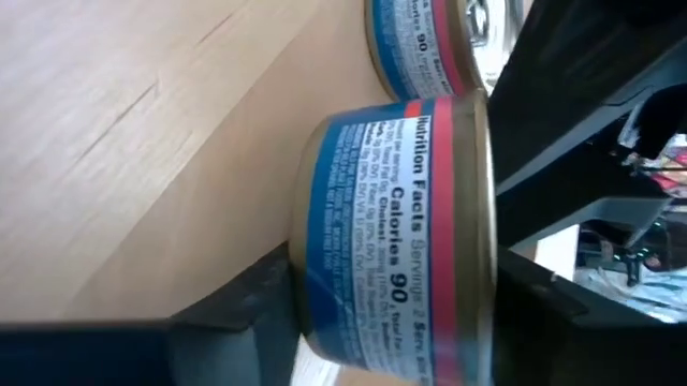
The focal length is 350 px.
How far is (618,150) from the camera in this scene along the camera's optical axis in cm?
14.0

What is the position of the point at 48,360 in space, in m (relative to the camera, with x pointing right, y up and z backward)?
(-0.032, -0.018, -0.037)

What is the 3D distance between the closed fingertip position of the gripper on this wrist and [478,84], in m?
0.077

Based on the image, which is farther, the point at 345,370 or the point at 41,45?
the point at 345,370

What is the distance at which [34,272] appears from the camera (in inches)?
2.54

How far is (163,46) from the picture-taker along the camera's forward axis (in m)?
0.082

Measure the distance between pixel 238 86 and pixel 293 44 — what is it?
0.093 feet

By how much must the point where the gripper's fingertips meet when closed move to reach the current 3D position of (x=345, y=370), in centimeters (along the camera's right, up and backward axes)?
(-0.9, -5.2, -2.9)

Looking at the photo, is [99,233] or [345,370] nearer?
[99,233]

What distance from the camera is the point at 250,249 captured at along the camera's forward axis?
0.337ft

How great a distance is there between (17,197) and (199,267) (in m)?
0.040

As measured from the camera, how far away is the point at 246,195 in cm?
10.1

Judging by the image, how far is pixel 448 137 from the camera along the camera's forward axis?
3.10 inches

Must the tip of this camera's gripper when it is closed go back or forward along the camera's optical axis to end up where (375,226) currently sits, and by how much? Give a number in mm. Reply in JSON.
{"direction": "back", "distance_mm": 32}

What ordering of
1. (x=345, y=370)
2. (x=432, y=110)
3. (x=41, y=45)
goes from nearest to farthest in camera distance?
(x=41, y=45) < (x=432, y=110) < (x=345, y=370)

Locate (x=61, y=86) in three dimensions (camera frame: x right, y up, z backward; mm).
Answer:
(-55, 21, -67)

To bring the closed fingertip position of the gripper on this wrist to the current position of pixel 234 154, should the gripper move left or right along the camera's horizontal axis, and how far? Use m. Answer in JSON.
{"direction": "left", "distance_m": 0.041}

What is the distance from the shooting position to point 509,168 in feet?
0.322

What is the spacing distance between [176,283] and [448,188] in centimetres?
6.8

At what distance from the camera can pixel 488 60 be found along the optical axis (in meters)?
0.153

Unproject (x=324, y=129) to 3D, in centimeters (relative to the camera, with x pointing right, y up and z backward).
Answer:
(-0.5, 1.7, -9.5)

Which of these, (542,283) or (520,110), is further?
(520,110)

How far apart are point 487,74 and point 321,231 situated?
0.377 ft

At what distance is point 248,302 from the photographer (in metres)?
0.064

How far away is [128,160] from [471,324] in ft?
0.270

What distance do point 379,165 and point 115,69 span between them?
0.061 metres

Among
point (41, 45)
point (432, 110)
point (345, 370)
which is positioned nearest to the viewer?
point (41, 45)
